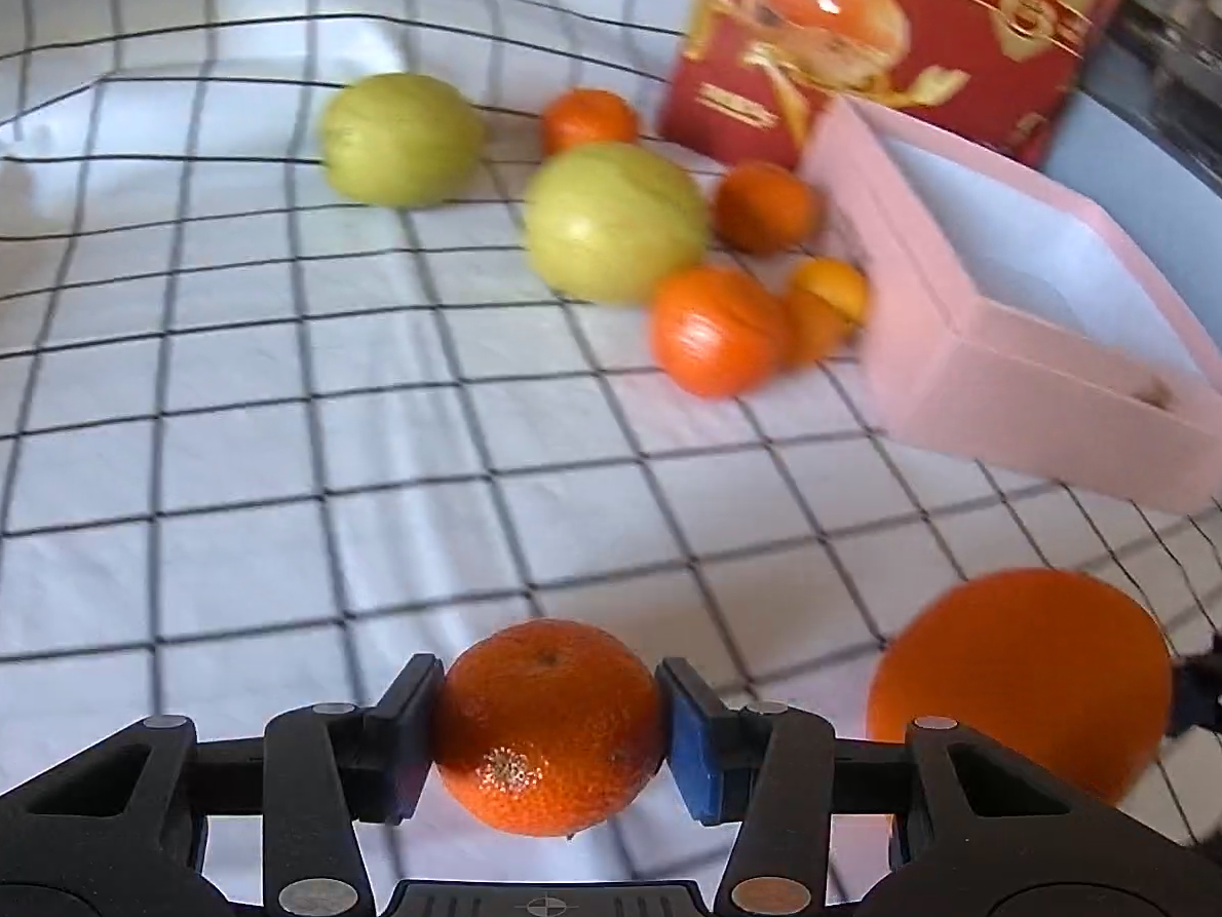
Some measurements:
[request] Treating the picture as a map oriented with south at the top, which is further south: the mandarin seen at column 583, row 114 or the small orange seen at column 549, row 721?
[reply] the mandarin
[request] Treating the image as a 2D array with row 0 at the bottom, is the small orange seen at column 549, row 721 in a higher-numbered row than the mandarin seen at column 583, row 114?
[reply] no
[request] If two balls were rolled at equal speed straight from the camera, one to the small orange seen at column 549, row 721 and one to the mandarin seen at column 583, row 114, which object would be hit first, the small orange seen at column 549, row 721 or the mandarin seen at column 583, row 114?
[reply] the small orange
